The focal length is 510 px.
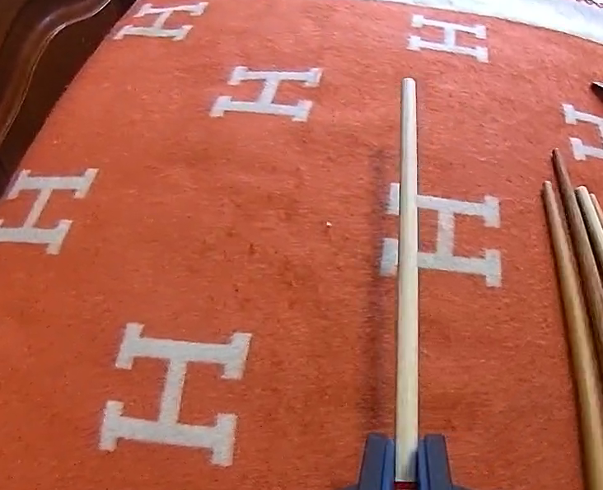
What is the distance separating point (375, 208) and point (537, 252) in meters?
0.067

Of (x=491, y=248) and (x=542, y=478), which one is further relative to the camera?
(x=491, y=248)

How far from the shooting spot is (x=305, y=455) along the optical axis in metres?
0.145

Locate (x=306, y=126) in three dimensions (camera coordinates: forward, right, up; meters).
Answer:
(0.226, 0.001, 0.054)

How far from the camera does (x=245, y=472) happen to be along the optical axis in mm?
142

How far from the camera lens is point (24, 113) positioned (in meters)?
0.342

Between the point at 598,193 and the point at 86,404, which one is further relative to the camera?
the point at 598,193

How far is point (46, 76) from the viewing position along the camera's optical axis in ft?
1.182

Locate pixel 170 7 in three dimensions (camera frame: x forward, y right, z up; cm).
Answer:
(29.9, -9.1, 15.5)

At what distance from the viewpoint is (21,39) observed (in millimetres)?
312

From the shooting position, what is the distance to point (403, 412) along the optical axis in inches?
4.76

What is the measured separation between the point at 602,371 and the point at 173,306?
0.156 metres

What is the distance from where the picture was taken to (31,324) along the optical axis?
0.173 meters

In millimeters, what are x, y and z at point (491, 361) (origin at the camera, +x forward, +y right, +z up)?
(160, 64, -39)

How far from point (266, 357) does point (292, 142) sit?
0.326ft

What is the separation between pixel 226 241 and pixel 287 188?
34 millimetres

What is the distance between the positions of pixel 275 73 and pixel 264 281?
0.122 meters

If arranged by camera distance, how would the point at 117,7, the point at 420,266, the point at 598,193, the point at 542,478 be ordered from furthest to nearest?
1. the point at 117,7
2. the point at 598,193
3. the point at 420,266
4. the point at 542,478

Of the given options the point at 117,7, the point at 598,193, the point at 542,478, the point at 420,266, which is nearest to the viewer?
the point at 542,478

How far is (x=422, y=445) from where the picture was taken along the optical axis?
10.8 cm

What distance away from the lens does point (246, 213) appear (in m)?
0.198

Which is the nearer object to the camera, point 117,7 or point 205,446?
point 205,446

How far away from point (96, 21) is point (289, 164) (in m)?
0.332
